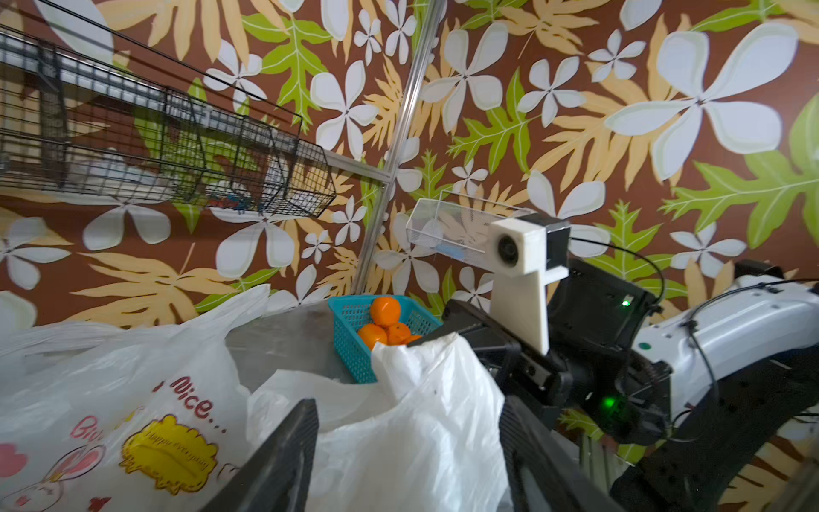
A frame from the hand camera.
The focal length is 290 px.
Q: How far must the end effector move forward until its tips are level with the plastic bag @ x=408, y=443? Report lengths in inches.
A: 0.7 inches
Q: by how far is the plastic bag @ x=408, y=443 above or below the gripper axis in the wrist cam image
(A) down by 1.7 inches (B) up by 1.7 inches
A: (A)
